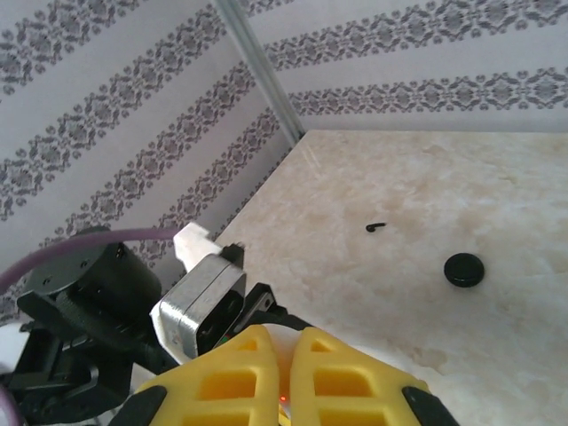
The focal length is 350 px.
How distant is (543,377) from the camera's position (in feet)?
1.170

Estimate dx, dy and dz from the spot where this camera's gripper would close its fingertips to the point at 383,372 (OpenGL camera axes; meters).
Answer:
(0.019, 0.005, 0.025)

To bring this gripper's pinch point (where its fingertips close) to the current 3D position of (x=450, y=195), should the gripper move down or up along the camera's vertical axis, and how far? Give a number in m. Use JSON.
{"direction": "up", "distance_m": 0.070}

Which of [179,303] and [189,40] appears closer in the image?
[179,303]

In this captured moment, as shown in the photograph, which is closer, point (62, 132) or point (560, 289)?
point (560, 289)

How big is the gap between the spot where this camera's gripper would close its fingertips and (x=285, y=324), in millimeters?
127

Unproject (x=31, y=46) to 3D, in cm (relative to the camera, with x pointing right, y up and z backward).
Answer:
(-41.1, 27.7, -56.2)

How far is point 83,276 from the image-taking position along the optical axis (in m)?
0.207

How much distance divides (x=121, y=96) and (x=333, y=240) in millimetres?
490

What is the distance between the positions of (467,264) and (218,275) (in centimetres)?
39.8

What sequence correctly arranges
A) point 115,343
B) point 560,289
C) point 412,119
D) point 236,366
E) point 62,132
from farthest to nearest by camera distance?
point 412,119 > point 62,132 > point 560,289 > point 115,343 > point 236,366

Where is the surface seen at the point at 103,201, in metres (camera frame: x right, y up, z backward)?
(-0.355, 0.031, -0.682)

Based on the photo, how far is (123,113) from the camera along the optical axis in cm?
67.9

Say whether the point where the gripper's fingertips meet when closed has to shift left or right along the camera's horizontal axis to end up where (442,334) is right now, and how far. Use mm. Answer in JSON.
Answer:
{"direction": "right", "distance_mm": 196}

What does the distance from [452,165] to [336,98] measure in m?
0.323

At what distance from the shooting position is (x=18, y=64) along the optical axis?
55.5cm

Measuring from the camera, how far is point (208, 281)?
0.559 feet

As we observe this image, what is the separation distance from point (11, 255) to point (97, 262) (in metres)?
0.522

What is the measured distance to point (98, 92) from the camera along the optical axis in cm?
64.1

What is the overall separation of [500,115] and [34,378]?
2.385 ft

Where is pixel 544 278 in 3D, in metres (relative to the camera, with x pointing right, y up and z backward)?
(0.316, -0.075, -0.420)

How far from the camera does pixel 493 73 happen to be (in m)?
0.563

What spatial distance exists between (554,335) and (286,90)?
754mm

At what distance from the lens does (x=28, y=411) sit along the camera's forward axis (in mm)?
249

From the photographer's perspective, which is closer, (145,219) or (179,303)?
(179,303)

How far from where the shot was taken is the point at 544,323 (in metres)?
0.388

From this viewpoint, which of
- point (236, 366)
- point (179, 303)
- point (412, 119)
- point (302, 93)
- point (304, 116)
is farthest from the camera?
point (304, 116)
